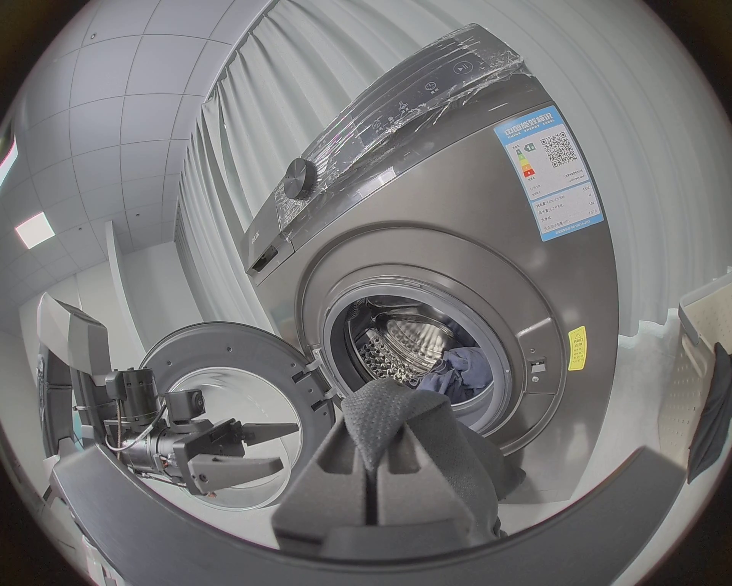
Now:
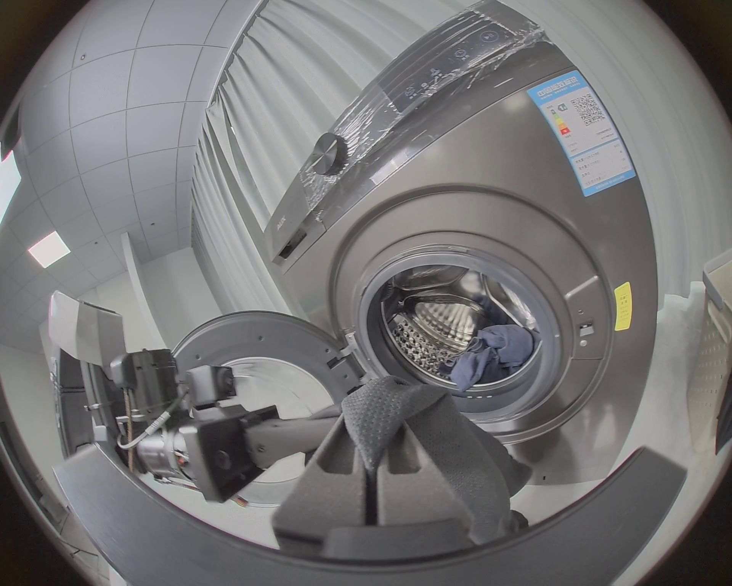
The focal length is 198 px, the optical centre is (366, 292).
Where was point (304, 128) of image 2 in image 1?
[294, 135]
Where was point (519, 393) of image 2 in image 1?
[475, 418]
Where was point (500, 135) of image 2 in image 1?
[460, 175]
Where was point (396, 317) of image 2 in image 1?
[368, 332]
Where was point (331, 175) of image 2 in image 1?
[301, 199]
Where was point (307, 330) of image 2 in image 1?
[274, 344]
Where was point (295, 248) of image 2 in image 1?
[267, 263]
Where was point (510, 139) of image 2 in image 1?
[470, 179]
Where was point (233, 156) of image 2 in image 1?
[223, 156]
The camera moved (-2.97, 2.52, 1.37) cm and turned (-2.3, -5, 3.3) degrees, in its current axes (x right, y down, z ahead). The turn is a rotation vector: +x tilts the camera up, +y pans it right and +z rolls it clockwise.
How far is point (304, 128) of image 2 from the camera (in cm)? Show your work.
Match in image 1: (294, 135)
Lens distortion: too large to triangulate
Estimated depth ≈ 81.4 cm
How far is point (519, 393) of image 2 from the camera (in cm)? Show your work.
Match in image 1: (475, 418)
Lens distortion: too large to triangulate
Estimated depth ≈ 24.4 cm
